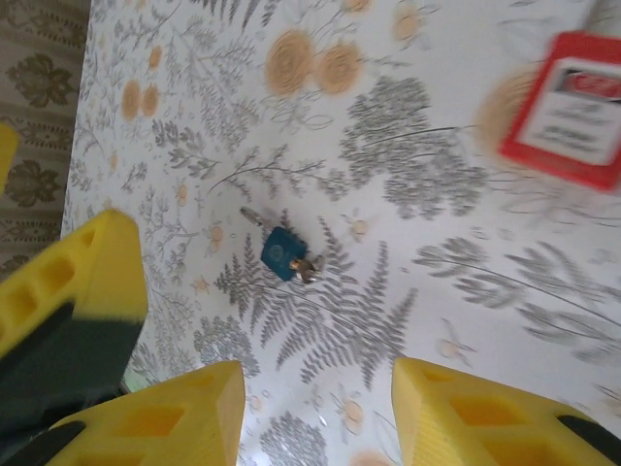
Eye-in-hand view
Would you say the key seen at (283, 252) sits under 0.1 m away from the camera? no
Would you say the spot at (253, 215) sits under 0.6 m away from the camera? yes
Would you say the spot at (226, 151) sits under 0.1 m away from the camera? no
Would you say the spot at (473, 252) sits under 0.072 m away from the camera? no
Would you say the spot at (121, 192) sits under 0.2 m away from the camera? no
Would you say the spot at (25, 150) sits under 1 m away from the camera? yes
